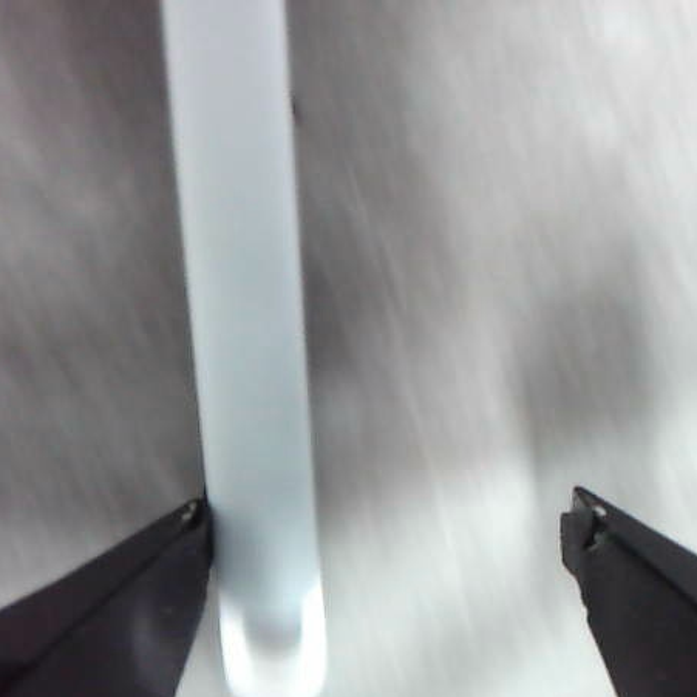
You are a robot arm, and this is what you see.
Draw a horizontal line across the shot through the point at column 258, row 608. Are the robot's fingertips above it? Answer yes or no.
Yes.
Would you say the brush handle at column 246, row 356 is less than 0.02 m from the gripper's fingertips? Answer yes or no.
No.
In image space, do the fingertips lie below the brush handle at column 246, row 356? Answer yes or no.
Yes.
